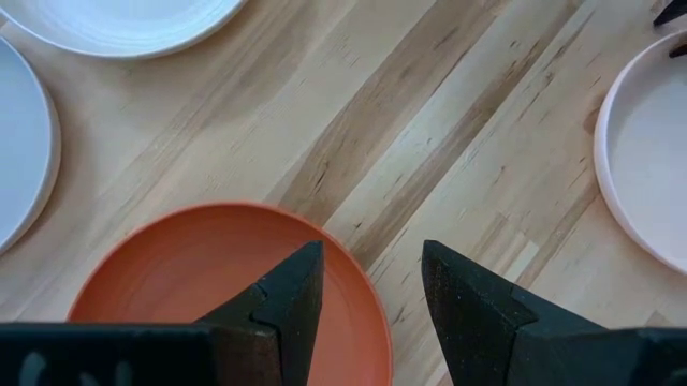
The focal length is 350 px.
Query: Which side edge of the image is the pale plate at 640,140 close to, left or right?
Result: Right.
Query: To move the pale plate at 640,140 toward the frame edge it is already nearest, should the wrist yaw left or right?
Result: Left.
